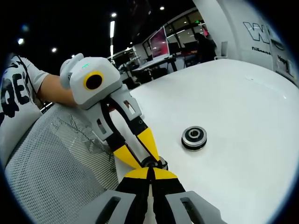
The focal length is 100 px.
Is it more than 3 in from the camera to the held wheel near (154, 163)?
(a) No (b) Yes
b
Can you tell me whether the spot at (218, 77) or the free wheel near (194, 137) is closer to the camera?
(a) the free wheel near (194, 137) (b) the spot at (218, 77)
a
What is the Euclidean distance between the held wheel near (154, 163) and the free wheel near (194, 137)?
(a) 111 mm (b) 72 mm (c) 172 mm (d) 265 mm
b
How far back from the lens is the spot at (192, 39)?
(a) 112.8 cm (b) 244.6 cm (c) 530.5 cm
b
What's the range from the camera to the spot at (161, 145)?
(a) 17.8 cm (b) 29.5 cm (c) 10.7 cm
a
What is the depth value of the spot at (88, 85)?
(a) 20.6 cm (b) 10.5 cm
b
